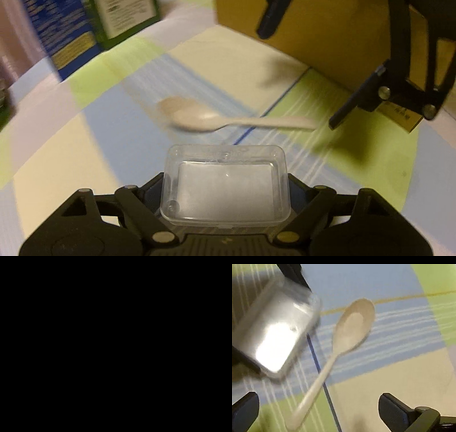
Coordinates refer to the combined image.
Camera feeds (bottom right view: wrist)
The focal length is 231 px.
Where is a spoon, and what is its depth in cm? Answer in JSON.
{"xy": [334, 350], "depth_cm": 22.8}
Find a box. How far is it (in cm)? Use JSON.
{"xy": [276, 332], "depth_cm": 21.4}
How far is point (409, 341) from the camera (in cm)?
25.2
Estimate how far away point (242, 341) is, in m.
0.207
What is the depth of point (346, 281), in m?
0.254
